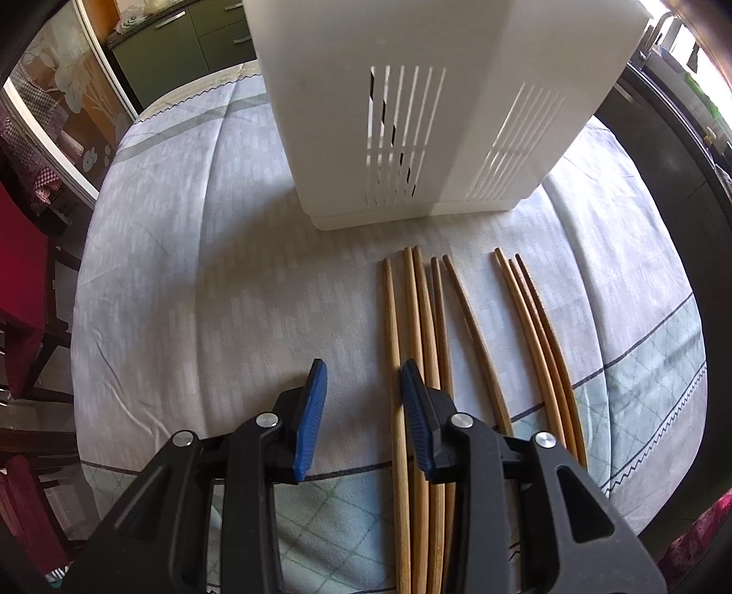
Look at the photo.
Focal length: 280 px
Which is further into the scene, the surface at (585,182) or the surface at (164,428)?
The surface at (585,182)
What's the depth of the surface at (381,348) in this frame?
13.5 cm
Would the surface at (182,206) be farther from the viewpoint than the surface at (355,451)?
Yep
